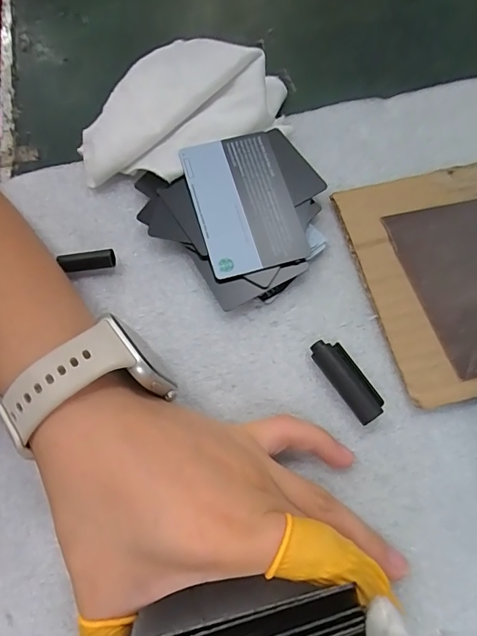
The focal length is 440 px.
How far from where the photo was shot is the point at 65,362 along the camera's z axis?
0.16 metres

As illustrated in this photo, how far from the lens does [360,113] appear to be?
0.28 m

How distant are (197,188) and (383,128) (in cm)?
12.7

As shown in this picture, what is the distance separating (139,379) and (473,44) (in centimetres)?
33.3

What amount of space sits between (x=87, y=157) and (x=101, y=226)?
0.04 metres

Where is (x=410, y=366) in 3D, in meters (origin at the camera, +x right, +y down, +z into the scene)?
(0.086, 0.024, 0.219)

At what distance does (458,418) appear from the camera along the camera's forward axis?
21.3 centimetres

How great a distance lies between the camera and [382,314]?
0.23 m

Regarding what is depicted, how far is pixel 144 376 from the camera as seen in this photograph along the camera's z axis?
175 millimetres

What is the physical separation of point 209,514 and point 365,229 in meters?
0.17

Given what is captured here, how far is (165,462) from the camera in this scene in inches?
6.08

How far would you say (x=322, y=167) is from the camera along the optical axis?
0.27 metres

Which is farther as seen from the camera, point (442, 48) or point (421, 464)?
point (442, 48)

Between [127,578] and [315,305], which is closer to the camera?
[127,578]

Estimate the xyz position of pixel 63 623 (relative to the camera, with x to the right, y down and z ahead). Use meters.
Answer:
(-0.073, 0.127, 0.182)

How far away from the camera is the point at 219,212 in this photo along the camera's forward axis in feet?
0.78

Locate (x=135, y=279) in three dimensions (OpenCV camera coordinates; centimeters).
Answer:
(-5.6, -2.1, 23.9)

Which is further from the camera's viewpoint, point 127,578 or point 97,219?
point 97,219

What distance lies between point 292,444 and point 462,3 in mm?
345

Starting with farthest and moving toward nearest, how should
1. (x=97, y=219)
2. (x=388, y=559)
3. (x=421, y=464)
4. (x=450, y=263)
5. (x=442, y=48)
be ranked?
(x=442, y=48)
(x=97, y=219)
(x=450, y=263)
(x=421, y=464)
(x=388, y=559)

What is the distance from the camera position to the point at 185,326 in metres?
0.23

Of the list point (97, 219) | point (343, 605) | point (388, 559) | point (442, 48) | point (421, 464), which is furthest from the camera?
point (442, 48)

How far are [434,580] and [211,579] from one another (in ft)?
0.34
